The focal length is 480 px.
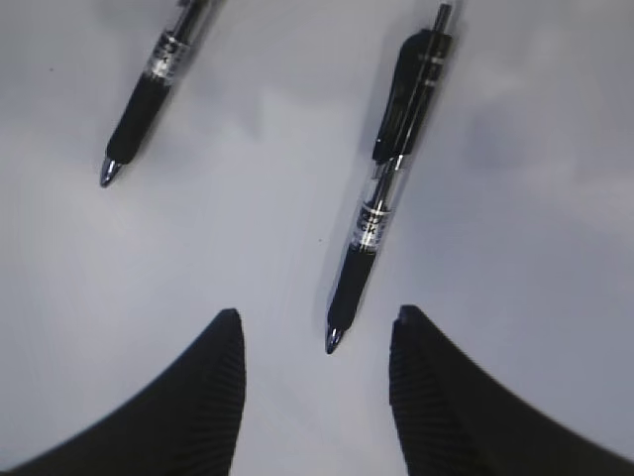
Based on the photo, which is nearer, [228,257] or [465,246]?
[465,246]

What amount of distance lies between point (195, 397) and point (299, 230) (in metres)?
0.133

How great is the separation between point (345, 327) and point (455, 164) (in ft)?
0.272

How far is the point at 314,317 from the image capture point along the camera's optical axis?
223 mm

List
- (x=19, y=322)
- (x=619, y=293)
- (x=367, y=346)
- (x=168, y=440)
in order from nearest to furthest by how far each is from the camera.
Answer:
(x=168, y=440), (x=619, y=293), (x=367, y=346), (x=19, y=322)

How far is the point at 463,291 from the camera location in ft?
0.663

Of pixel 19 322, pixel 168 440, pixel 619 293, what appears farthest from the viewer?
pixel 19 322

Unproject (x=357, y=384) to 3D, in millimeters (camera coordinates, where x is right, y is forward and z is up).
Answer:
(18, 231, -78)

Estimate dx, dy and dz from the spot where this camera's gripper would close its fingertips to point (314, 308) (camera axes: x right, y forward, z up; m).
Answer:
(-0.001, 0.101, -0.015)

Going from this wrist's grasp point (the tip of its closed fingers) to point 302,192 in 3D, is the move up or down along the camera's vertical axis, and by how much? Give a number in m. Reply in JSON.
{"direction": "up", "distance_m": 0.037}

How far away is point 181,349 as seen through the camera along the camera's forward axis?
24.8 cm

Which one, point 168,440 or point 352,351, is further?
point 352,351

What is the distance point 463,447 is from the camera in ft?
0.226

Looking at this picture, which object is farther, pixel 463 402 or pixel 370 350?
pixel 370 350

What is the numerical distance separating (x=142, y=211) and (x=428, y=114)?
13.5cm

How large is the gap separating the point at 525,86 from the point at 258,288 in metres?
0.138

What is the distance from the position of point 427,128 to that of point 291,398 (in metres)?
0.147

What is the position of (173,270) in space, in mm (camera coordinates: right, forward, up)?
(-69, 232, -24)

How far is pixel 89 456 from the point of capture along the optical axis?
0.208 feet

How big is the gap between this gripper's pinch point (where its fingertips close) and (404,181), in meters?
0.089

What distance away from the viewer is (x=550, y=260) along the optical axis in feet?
0.622

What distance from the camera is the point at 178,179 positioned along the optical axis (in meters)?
0.215

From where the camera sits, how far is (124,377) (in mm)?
264

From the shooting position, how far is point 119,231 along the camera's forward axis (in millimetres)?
232

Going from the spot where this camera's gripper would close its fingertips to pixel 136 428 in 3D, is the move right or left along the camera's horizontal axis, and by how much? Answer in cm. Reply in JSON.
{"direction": "left", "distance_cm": 2.5}

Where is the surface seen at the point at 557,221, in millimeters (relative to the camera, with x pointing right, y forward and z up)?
(89, 184, -1)

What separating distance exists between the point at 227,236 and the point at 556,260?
0.136 m
